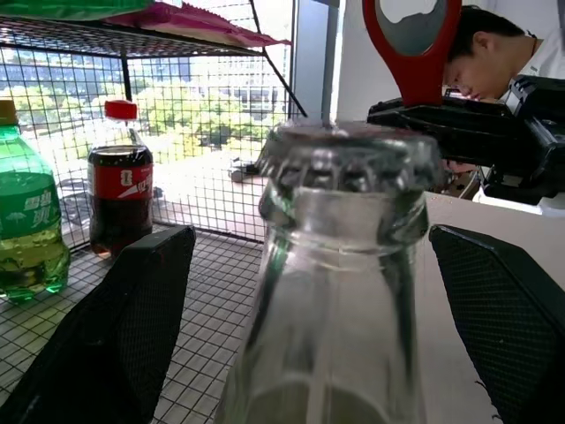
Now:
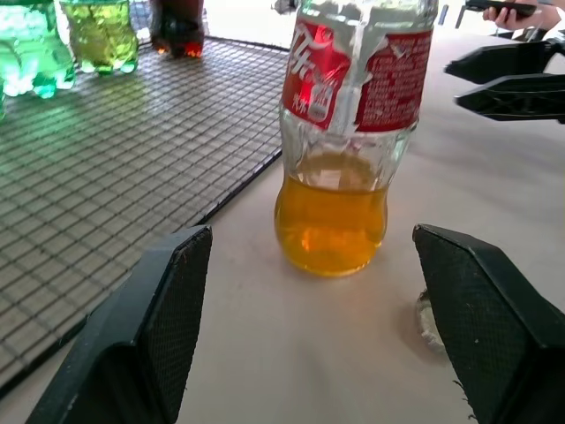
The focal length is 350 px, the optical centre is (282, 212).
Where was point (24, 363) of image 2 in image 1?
out of view
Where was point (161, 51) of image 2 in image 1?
[101, 254]
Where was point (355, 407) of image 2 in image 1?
out of view
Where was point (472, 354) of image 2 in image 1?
on the gripper
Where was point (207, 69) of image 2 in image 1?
hidden
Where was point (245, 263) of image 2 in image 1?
out of view
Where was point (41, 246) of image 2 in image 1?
out of view
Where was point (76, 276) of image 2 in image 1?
out of view
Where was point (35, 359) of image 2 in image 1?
out of view
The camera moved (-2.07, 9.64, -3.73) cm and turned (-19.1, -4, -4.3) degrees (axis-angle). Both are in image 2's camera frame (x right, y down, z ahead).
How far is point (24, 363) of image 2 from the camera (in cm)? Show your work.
In image 1: out of view, so can't triangulate
Estimated depth ≈ 12.1 cm
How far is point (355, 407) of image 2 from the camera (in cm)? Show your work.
In image 1: out of view, so can't triangulate
Estimated depth ≈ 11.8 cm
